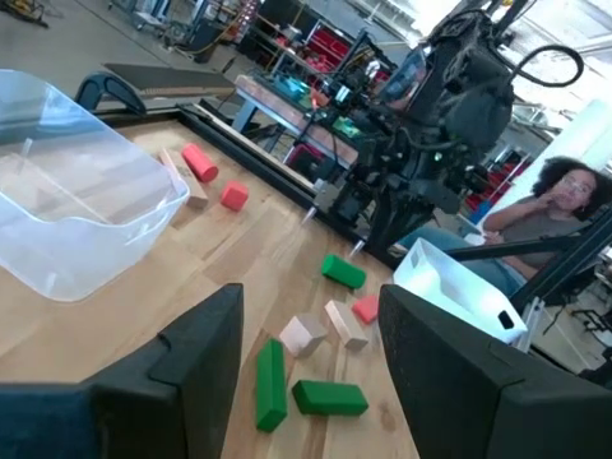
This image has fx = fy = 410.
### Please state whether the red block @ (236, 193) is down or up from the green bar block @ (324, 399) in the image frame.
Up.

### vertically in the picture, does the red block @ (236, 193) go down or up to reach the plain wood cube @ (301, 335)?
Down.

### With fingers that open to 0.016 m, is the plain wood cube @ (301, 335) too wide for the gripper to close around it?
Yes.

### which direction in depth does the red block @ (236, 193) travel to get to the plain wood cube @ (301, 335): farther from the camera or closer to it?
Closer.

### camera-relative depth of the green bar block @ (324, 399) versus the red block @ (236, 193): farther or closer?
Closer.

